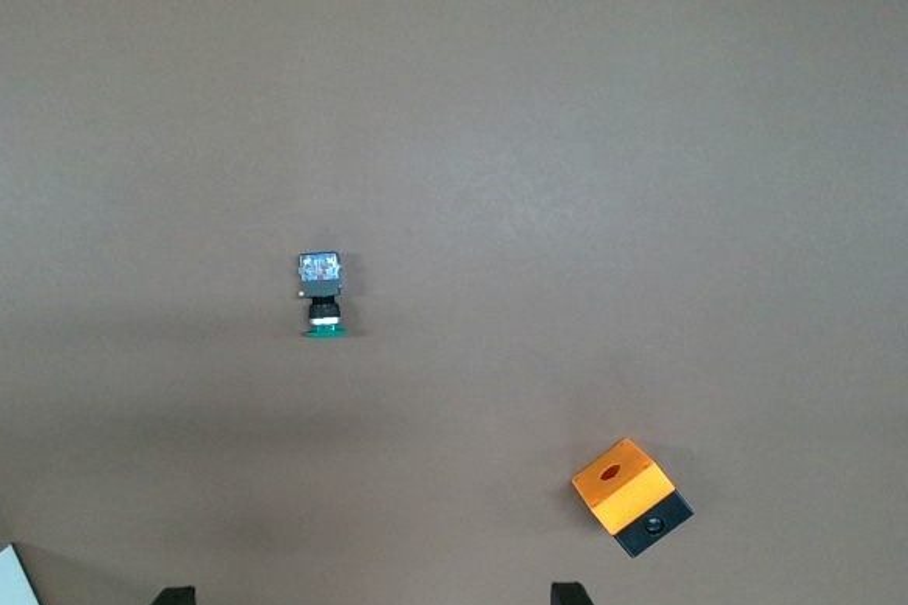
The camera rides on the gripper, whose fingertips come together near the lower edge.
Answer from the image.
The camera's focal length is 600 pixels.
gripper advance to level with the orange block = 37.7 centimeters
left or right from the fingertips to the orange block = right
